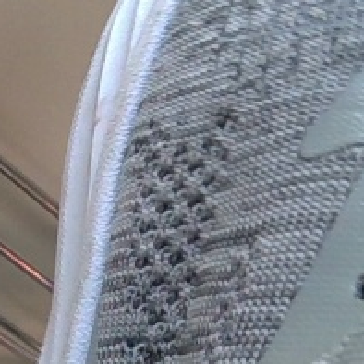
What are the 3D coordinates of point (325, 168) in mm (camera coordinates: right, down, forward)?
(18, -1, 93)

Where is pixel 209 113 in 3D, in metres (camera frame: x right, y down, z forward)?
(0.004, -0.010, 0.109)

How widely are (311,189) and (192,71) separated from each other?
3.0 centimetres

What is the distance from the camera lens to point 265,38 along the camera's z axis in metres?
0.109

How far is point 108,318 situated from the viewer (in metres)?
0.107

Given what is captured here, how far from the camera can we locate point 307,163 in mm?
96

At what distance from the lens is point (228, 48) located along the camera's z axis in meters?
0.111

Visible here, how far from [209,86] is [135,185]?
0.72 inches

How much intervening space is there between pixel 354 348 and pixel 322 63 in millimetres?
43

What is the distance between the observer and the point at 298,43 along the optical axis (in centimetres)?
10.7

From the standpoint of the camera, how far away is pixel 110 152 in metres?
0.116

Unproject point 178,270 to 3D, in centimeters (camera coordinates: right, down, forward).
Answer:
(-0.1, 1.2, 10.3)

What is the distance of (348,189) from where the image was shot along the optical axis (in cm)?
9.0

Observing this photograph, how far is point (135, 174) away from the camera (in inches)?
4.39

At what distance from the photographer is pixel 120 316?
0.106 m
